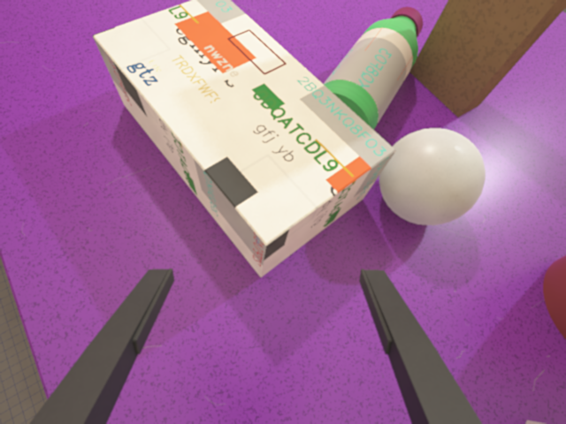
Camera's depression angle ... 63 deg
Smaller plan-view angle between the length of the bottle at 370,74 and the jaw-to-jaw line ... 59 deg
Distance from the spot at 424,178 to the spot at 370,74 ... 3 inches
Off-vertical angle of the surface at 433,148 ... 67 deg
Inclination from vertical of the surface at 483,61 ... 0 deg
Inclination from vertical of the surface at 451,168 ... 67 deg
